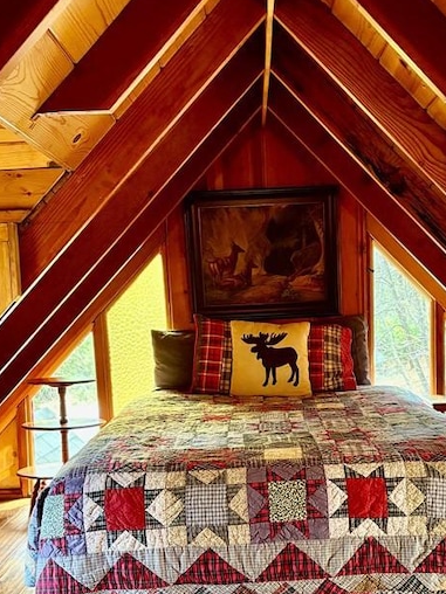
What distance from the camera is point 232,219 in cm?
447

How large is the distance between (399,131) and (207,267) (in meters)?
2.09

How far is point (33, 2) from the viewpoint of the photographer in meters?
1.22

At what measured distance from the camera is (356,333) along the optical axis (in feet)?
13.5

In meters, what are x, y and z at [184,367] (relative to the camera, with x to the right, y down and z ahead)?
(-0.21, 0.40, 4.08)

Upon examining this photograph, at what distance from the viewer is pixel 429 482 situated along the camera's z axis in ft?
7.46

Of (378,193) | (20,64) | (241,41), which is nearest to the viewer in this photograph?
(20,64)

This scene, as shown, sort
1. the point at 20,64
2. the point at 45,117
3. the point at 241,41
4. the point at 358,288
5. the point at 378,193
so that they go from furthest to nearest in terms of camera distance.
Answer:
the point at 358,288 > the point at 378,193 > the point at 241,41 > the point at 45,117 > the point at 20,64

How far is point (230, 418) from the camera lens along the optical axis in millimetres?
3058

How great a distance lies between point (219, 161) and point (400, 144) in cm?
208

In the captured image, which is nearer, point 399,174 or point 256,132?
point 399,174

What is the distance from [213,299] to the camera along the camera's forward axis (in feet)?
14.7

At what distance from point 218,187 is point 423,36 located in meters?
2.66

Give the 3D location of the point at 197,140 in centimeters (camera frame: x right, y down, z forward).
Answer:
(-11, -67, 323)

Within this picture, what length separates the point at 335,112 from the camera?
9.61 ft

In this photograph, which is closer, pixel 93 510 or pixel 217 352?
pixel 93 510

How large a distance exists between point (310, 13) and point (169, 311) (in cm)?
231

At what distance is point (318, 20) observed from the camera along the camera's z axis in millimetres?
2624

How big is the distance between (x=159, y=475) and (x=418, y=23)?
1.54 meters

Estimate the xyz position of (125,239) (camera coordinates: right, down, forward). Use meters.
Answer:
(-0.51, -0.30, 3.94)

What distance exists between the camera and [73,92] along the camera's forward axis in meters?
1.98

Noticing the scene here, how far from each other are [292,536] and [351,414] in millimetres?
844

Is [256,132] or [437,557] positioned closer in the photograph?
[437,557]
